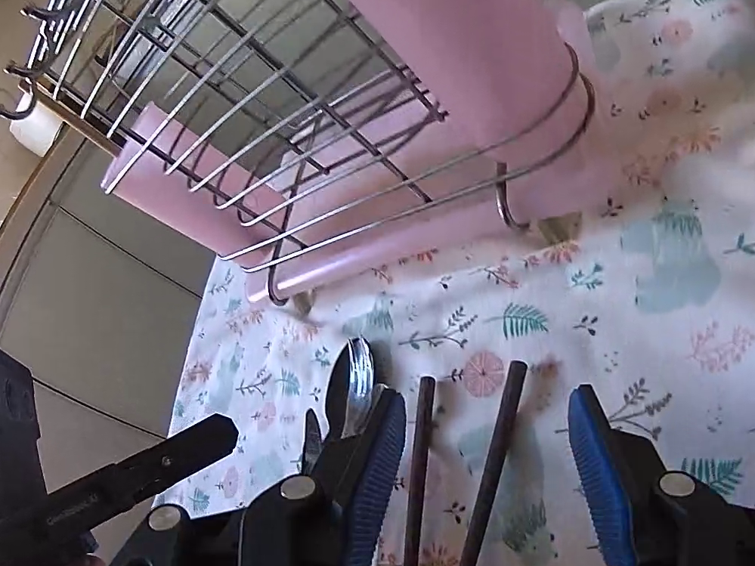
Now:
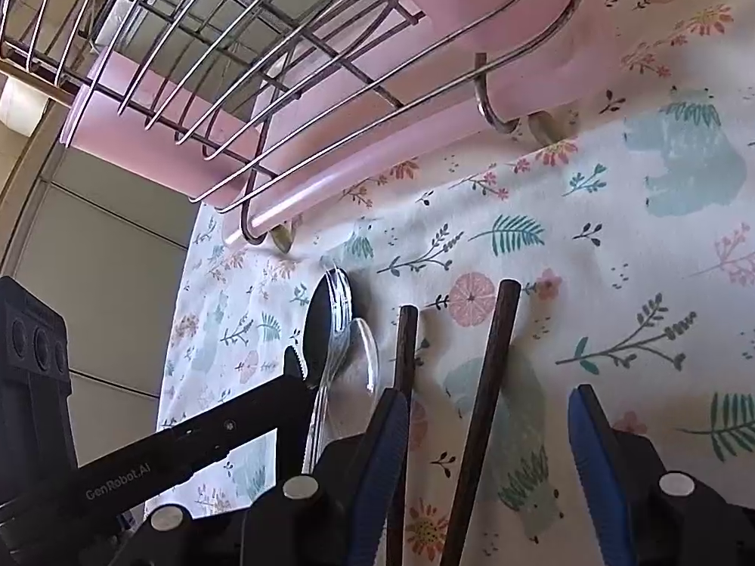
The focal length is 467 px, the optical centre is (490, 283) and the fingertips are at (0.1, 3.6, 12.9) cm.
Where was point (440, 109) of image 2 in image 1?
[463, 206]
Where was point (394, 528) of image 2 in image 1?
out of view
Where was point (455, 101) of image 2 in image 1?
[476, 201]
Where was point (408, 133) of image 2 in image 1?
[432, 224]
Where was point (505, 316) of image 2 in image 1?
[513, 391]
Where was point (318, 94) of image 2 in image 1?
[354, 182]
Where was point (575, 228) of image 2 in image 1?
[575, 319]
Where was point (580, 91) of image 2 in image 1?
[586, 200]
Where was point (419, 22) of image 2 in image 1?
[444, 121]
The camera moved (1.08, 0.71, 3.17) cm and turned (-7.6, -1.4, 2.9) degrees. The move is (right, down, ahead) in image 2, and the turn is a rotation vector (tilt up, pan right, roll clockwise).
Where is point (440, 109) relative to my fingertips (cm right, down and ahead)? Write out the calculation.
Same point in image 1: (463, 206)
Lens distortion: too large to triangulate
Estimated depth ≈ 17.8 cm
Right of the camera ≈ -2.0 cm
Down from the camera ≈ -7.0 cm
From the fingertips = (right, down, depth) − fingertips = (-2.0, -7.0, 17.8) − (0.1, 3.6, 12.9) = (-2.1, -10.6, 4.9) cm
Between the fingers? no
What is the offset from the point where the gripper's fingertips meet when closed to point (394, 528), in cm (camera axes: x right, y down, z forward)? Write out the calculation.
Same point in image 1: out of view, so can't triangulate
Estimated depth ≈ 15.0 cm
Right of the camera ≈ -3.5 cm
Down from the camera ≈ 8.9 cm
From the fingertips = (right, down, depth) − fingertips = (-3.5, 8.9, 15.0) − (0.1, 3.6, 12.9) = (-3.6, 5.3, 2.1) cm
Between the fingers? no
